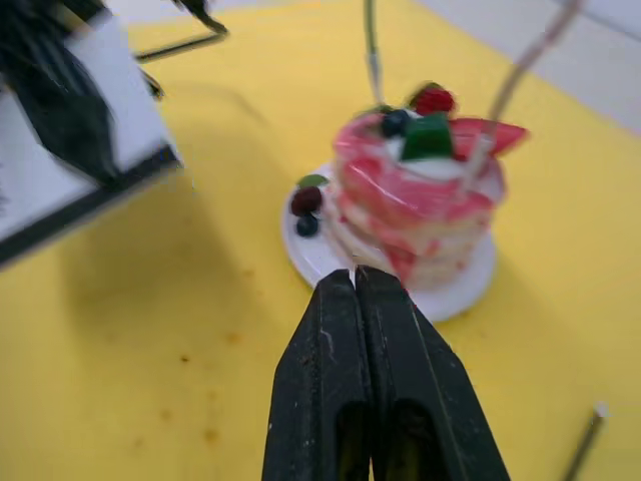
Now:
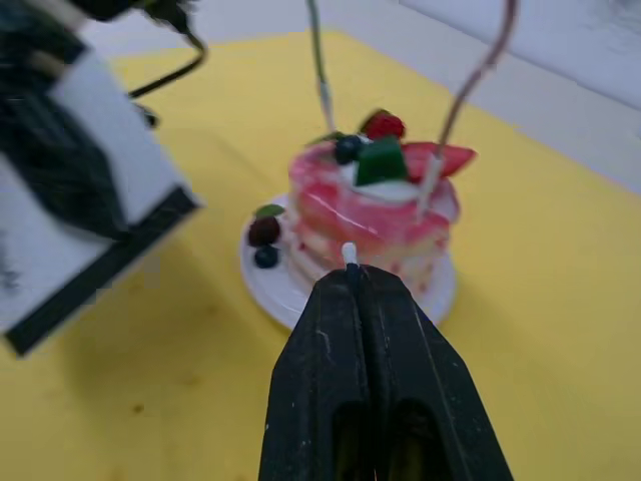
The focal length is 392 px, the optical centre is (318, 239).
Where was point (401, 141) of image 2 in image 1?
[449, 117]
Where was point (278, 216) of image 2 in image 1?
[321, 187]
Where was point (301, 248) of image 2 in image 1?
[342, 220]
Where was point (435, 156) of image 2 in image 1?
[484, 134]
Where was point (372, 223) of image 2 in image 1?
[413, 200]
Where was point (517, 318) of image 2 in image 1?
[557, 305]
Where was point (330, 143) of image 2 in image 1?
[376, 117]
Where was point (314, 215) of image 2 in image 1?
[356, 189]
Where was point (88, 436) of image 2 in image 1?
[139, 377]
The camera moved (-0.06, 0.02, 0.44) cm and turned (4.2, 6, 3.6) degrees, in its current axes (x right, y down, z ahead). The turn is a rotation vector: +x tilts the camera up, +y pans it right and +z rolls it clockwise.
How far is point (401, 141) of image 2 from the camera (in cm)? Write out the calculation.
Match in image 1: (449, 117)
Lens distortion: small
With the camera's turn undone = (449, 117) rotated by (-4.2, -6, -3.6) degrees = (396, 144)
Parallax in x = 396 - 401 = -5 px, too small to triangulate
Depth by eye ~ 18.1 cm
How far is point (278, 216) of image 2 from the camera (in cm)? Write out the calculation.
Match in image 1: (321, 187)
Lens distortion: small
With the camera's turn undone = (321, 187) rotated by (-4.2, -6, -3.6) degrees = (278, 217)
Parallax in y = 217 - 216 = 1 px, too small to triangulate
Depth by eye ~ 21.9 cm
